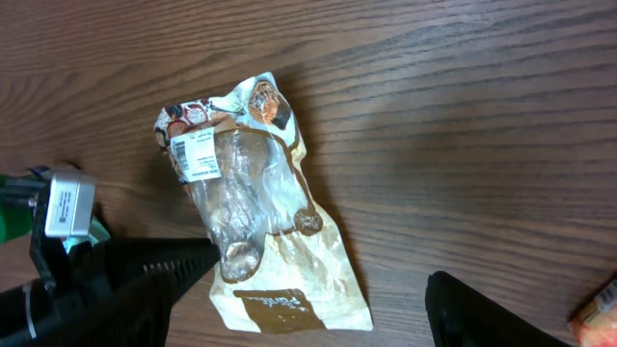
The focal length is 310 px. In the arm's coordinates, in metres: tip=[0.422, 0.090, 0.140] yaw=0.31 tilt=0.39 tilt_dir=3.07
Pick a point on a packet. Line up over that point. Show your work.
Packet: pixel (285, 289)
Where the gripper would land: (379, 167)
Offset right in the image ~ -0.064 m
Offset up in the image ~ -0.102 m
Image right, in the arm's axes = (cos(yaw), sin(yaw)) = (cos(0.31), sin(0.31)) = (0.952, 0.305)
Image up, in the arm's axes = (-sin(yaw), cos(yaw)) = (-0.305, 0.952)
Move = offset right * image right + offset up * image up = -0.064 * (0.952, 0.305) + (-0.102) * (-0.305, 0.952) = (-0.030, -0.117) m
Target = tip + move = (0.422, 0.090) + (-0.030, -0.117) = (0.392, -0.027) m
Distance to move = sqrt((-0.030)**2 + (-0.117)**2) = 0.121 m
Lined up already (within 0.02 m)? 0.121 >= 0.02, so no
